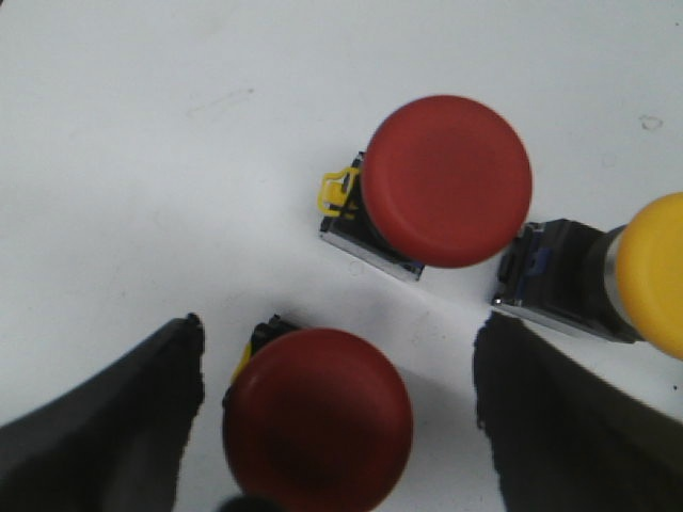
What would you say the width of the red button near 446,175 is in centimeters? around 3.7 cm
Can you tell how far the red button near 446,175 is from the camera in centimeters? around 11.3 cm
